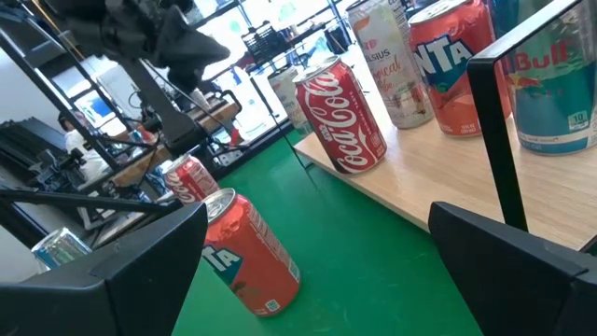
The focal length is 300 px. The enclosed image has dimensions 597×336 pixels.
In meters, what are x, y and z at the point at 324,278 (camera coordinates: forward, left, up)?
(0.308, -0.029, -0.112)

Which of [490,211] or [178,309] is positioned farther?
[490,211]

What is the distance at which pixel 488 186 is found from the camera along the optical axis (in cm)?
23.8

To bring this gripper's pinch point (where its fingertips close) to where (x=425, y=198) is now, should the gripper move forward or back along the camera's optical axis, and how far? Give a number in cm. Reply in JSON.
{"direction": "forward", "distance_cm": 15.4}

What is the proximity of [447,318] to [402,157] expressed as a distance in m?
0.166

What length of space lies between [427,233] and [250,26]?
3.060 metres

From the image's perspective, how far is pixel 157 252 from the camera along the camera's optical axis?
2.87 inches

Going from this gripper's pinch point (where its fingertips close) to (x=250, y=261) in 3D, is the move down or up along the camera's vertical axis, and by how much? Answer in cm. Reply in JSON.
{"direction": "down", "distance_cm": 6.3}

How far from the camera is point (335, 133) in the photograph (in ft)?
1.042

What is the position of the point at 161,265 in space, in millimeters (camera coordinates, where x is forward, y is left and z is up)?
(75, 33, -24)

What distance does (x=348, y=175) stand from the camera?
35.6 centimetres

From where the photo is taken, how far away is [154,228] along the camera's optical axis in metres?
0.082

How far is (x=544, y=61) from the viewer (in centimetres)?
19.3

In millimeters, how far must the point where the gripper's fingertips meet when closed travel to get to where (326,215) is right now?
289

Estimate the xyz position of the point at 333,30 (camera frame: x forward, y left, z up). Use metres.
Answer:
(2.936, -0.367, 1.341)

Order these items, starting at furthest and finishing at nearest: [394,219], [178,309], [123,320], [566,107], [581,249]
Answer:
[394,219], [566,107], [581,249], [178,309], [123,320]

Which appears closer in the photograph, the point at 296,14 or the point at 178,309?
the point at 178,309

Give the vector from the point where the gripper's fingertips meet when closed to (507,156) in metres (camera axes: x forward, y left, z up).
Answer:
(0.012, -0.075, 0.023)

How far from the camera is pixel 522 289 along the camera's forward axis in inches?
2.82

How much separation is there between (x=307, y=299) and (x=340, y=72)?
22.5 cm

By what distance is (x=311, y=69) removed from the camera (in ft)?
1.035

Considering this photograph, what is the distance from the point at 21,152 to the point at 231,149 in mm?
2430

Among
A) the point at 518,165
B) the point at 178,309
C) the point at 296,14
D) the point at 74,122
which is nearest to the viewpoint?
the point at 178,309

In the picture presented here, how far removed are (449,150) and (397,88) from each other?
0.093 meters

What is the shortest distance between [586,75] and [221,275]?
308mm

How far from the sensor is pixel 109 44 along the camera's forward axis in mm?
365

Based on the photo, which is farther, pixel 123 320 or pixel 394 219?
pixel 394 219
